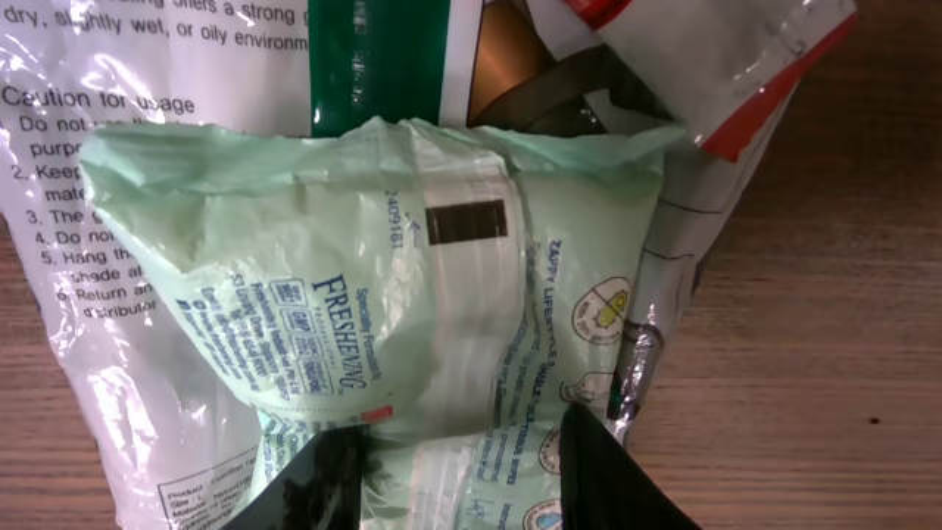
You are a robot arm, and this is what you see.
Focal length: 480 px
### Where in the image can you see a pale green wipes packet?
[368, 280]

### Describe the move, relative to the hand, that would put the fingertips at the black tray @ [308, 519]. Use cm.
I can't spot any black tray.

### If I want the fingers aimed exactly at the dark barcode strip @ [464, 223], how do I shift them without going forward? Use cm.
Left: 0.0cm / up: 4.9cm

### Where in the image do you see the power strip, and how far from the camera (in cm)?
I can't find the power strip in this picture.

